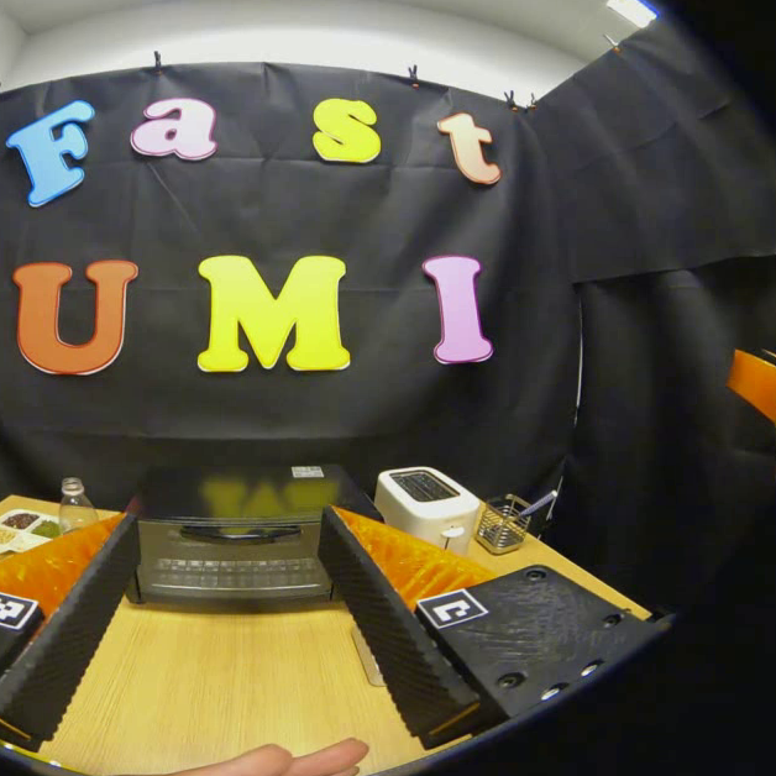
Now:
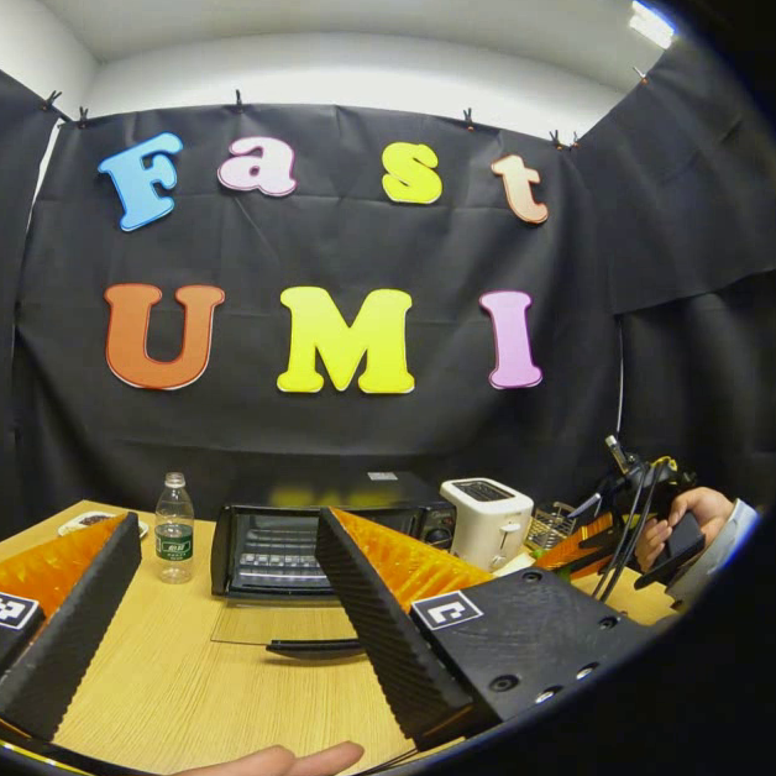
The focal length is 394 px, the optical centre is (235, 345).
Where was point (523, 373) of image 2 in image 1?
[471, 347]
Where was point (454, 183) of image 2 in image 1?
[394, 141]
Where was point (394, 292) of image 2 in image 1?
[326, 258]
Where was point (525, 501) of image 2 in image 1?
[470, 500]
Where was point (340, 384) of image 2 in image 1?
[267, 362]
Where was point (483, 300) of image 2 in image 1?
[427, 267]
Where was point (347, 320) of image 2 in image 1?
[273, 291]
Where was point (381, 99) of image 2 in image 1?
[316, 56]
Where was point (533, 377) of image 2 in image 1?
[482, 351]
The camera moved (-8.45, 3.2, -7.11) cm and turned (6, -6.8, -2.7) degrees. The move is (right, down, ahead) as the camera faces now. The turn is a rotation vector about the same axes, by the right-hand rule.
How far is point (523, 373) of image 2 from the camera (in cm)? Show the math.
In image 1: (471, 347)
Lens distortion: too large to triangulate
Depth ≈ 81.1 cm
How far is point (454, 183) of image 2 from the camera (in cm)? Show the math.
In image 1: (394, 141)
Lens distortion: too large to triangulate
Depth ≈ 95.9 cm
